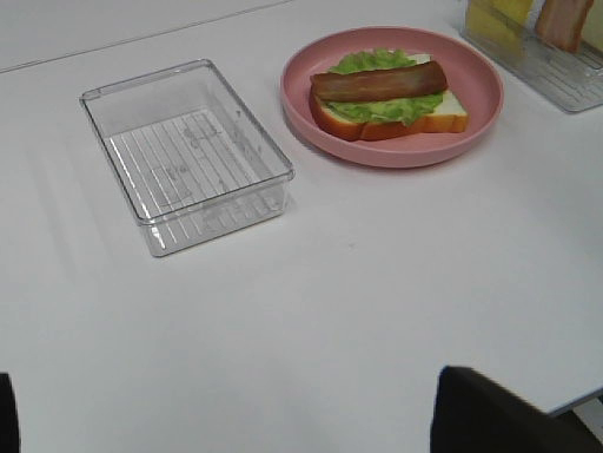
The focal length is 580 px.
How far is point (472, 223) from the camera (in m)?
0.482
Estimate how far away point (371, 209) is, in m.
0.499
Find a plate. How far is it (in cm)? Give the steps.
Position in the image: (476, 85)
Edge pixels: (282, 97), (502, 97)
Span in pixels = 502 − 282 = 220 px
True span ≈ 20.4 cm
Distance = focal length × true span ÷ span in pixels = 580 × 20.4 ÷ 220 = 53.8 cm
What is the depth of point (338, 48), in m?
0.631
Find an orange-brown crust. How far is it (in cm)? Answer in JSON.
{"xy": [429, 124], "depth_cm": 54.7}
